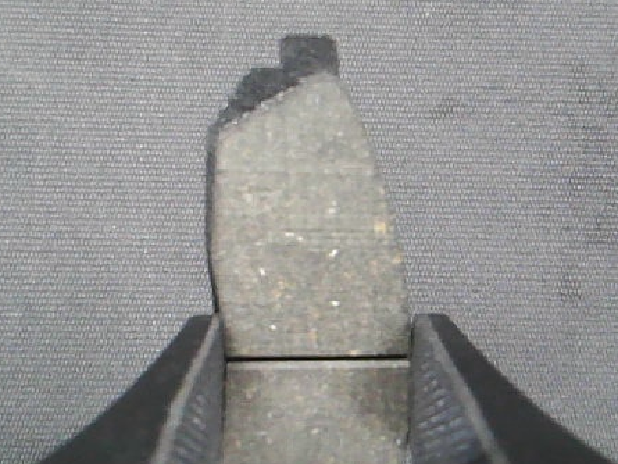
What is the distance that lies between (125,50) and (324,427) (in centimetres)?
19.1

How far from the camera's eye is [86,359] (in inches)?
10.41

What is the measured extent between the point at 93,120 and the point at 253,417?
6.95 inches

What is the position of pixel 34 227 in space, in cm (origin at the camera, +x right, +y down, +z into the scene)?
(-10.3, -0.2, 26.2)

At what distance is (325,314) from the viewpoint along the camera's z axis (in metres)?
0.117

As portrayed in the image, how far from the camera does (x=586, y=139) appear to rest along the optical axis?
0.275 meters

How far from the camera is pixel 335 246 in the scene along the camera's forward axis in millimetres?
115

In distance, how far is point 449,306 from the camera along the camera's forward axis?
0.271 meters

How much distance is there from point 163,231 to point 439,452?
182 millimetres

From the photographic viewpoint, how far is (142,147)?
0.263 meters

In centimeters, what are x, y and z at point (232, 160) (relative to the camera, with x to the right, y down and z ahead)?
(-1.3, -1.2, 11.3)

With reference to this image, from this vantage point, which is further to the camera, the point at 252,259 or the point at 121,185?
the point at 121,185

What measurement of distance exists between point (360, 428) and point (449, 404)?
0.030 meters

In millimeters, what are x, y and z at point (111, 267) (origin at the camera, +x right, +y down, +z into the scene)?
(-75, 13, 263)

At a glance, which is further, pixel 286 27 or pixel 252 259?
pixel 286 27

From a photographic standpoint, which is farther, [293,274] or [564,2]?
[564,2]

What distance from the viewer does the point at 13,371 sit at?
26.5 centimetres

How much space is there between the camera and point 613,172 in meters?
0.275

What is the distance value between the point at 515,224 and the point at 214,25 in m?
0.143

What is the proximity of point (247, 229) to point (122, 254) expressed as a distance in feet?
0.527

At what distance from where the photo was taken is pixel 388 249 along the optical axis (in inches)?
4.56
